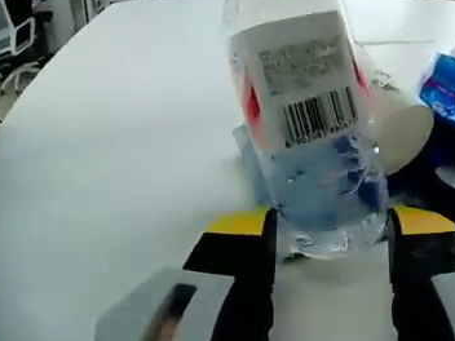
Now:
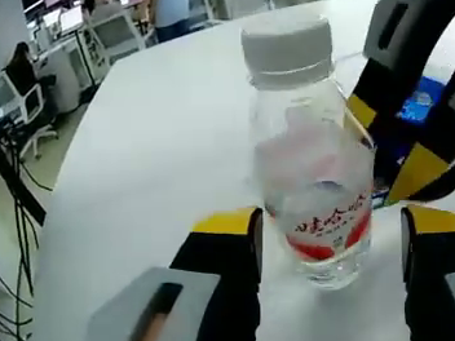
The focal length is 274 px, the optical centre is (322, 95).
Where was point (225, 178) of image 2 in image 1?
[196, 155]
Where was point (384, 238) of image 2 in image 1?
hidden
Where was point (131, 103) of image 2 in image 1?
[111, 46]
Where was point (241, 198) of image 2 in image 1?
[211, 187]
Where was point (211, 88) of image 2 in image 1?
[204, 45]
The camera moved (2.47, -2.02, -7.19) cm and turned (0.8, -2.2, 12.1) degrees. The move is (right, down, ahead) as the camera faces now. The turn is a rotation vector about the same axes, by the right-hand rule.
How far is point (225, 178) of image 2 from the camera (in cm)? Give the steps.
In image 1: (196, 155)
Lens distortion: too large to triangulate
Depth: about 27.0 cm
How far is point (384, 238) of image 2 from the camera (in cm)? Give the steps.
In image 1: hidden, so can't triangulate
Depth: about 19.5 cm
